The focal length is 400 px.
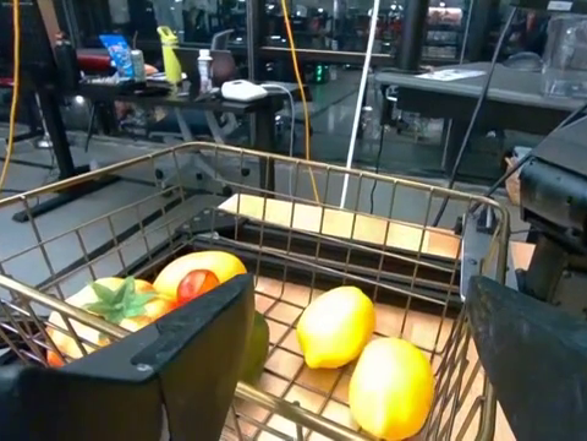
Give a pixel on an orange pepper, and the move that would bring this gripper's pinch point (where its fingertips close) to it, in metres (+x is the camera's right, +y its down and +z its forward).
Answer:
(203, 272), offset (-0.084, 0.018, 0.185)

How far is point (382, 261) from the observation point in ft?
1.241

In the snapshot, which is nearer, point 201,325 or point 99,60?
point 201,325

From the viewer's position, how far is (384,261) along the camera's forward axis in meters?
0.410

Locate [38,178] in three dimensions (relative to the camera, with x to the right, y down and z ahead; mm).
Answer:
(-1641, -272, 2689)

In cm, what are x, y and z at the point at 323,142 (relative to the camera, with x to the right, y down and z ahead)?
(22.2, -55.9, 285.3)

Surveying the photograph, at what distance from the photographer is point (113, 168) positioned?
0.321 meters

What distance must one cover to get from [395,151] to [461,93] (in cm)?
182.8

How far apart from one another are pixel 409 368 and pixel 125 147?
341.8 cm

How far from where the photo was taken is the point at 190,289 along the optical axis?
0.283 meters

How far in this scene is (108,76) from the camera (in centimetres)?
199.4

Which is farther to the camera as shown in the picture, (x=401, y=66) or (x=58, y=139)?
(x=58, y=139)

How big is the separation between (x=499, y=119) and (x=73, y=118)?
144.82 inches

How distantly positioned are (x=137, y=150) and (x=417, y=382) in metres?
3.316

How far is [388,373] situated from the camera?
0.227 meters

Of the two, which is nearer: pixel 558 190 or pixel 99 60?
pixel 558 190

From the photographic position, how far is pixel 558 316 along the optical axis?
7.3cm

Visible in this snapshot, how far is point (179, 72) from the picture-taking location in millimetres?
2035
